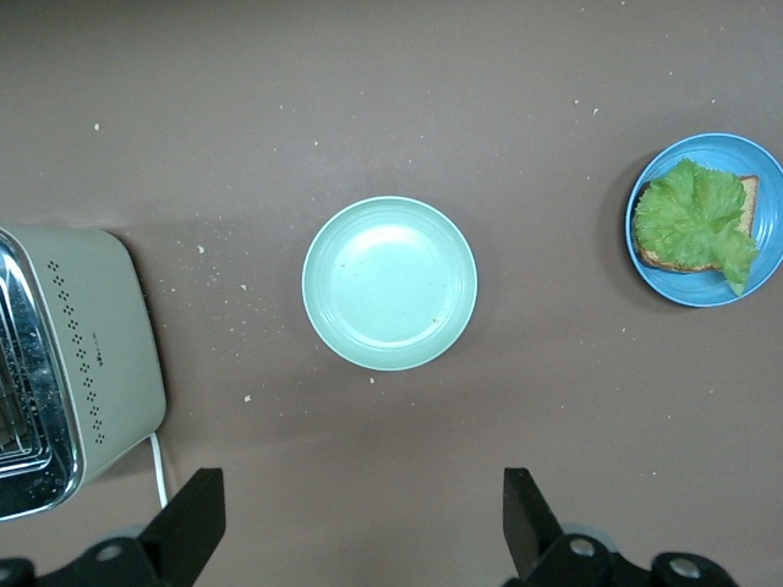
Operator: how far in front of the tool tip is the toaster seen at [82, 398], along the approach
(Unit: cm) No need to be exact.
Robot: 24
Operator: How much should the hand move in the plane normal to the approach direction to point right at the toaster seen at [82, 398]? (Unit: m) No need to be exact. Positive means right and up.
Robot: [-0.26, -0.04]
